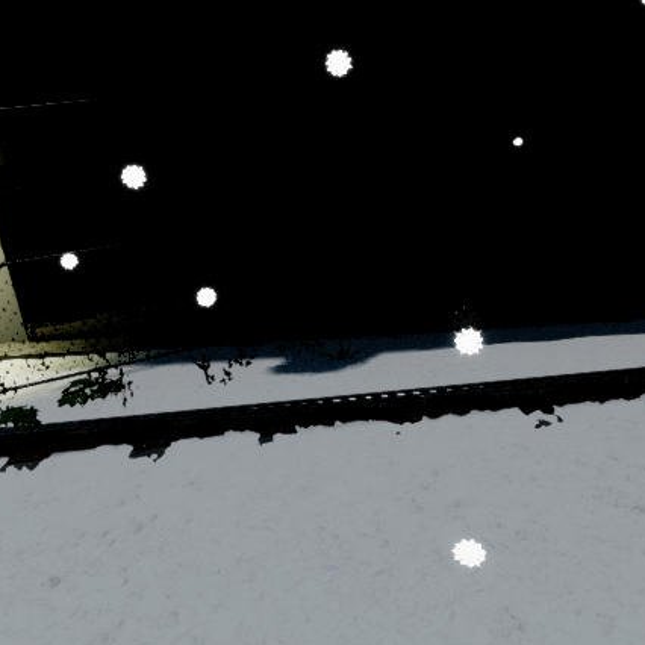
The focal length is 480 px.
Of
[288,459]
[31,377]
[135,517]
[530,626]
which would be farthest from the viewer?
[31,377]

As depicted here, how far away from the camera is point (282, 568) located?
2.31 meters

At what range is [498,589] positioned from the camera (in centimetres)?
206

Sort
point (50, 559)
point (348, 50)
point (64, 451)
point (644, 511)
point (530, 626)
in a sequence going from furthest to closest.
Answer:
point (348, 50), point (64, 451), point (50, 559), point (644, 511), point (530, 626)

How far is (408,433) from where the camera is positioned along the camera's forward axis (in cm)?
323

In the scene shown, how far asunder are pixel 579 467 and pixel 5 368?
23.3 ft

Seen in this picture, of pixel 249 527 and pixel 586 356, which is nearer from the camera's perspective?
pixel 249 527

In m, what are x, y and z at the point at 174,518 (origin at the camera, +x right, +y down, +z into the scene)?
(-0.80, 1.05, 2.77)

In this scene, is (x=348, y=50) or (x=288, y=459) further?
(x=348, y=50)

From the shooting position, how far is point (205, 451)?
3.38m

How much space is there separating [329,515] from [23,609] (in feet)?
4.68

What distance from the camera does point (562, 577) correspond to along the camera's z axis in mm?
2052

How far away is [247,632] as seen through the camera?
2.01m

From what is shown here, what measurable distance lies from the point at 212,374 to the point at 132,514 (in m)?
2.20

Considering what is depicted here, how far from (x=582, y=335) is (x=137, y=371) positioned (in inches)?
195

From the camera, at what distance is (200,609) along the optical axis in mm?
2180

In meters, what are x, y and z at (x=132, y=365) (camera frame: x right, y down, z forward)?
(-2.36, 0.50, 6.12)

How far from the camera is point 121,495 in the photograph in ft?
9.98

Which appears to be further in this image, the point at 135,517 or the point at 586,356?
the point at 586,356

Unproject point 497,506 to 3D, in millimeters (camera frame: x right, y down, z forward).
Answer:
(871, 899, 2509)

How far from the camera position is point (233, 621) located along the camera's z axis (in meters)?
2.07

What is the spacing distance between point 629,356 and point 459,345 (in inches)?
91.1

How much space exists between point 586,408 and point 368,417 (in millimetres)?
1424
